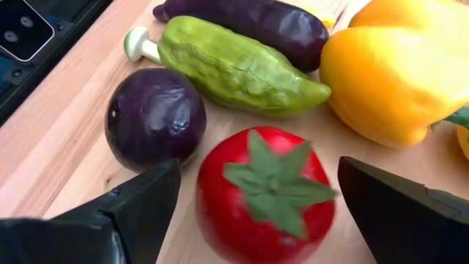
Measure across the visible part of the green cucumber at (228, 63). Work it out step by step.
Actual span ≈ 4.6 cm
Edges: (212, 99), (242, 35)
Span in the image = √((242 - 212)² + (99 - 35)²) = 71 px
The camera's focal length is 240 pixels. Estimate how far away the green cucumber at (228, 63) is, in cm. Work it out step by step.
Distance from the camera = focal length · actual span / span in the image = 240 · 4.6 / 71 = 15.5 cm
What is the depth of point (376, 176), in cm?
8.1
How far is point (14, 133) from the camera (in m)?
0.199
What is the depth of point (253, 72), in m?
0.143
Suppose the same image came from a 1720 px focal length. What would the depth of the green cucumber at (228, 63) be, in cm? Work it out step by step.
Distance from the camera = focal length · actual span / span in the image = 1720 · 4.6 / 71 = 111.4 cm
